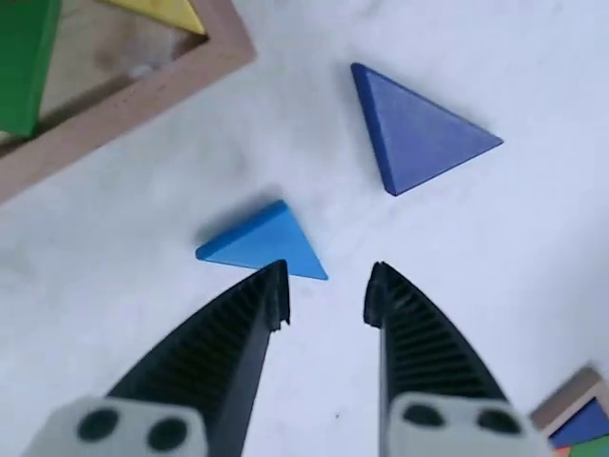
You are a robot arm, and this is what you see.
The z-distance from the camera to the light blue triangle @ column 264, row 244 is 16 cm.
Between the surface at column 558, row 318 and the light blue triangle @ column 264, row 244, the distance is 19 cm.
The camera's distance to the surface at column 558, row 318 comes out to 25 cm.
